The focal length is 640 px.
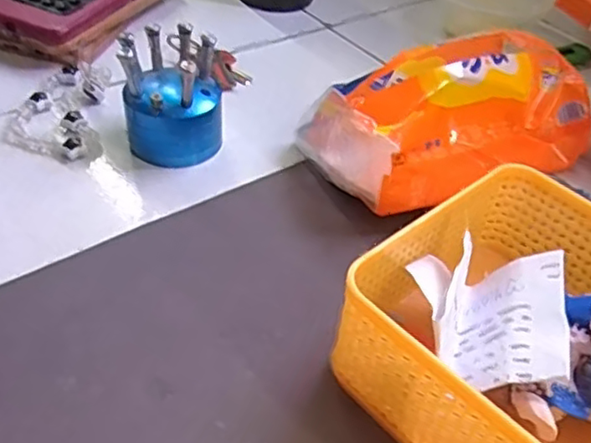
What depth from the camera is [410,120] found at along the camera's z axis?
35.4 centimetres

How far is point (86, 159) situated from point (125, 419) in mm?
186

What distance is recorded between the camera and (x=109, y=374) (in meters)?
0.288

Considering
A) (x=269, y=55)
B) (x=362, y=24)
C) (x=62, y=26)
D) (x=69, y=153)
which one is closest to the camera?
(x=69, y=153)

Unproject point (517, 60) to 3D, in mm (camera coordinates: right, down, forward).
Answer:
(134, -97, 387)

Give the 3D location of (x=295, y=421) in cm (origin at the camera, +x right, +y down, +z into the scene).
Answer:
(0.0, 8.6, 27.5)

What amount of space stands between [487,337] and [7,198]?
26.9 cm

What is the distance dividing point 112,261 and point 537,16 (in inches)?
16.14

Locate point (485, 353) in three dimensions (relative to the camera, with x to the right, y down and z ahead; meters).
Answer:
(0.081, 0.057, 0.272)

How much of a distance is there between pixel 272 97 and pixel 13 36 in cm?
18.8

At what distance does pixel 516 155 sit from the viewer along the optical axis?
0.399 metres

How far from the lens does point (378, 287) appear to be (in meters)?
0.284

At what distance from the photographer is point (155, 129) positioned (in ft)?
1.266

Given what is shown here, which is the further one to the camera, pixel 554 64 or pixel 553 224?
pixel 554 64

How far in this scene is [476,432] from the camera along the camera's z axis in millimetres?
228

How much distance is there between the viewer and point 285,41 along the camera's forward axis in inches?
21.05

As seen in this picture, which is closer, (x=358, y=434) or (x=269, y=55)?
(x=358, y=434)

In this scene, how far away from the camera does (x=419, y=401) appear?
246 mm

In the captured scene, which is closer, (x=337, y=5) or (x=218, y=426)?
(x=218, y=426)

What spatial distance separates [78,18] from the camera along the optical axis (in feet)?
1.552

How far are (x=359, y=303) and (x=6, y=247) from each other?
0.655 ft

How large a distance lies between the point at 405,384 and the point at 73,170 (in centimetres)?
25.0

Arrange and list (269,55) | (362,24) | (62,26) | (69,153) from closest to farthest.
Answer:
(69,153)
(62,26)
(269,55)
(362,24)
